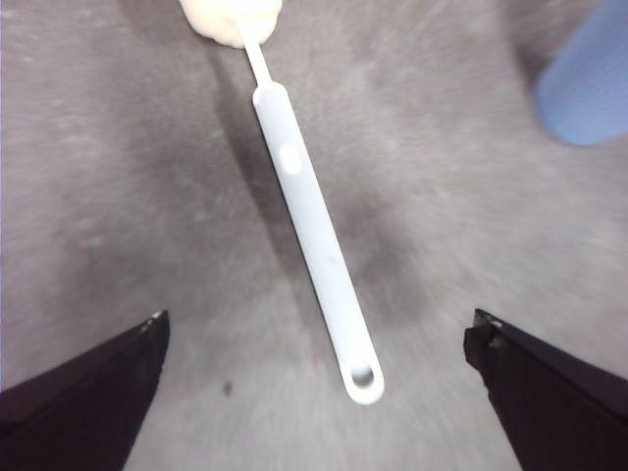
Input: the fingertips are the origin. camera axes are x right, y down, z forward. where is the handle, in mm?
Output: (-4, -29, 91)
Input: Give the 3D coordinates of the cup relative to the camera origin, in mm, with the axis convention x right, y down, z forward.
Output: (142, -81, 237)
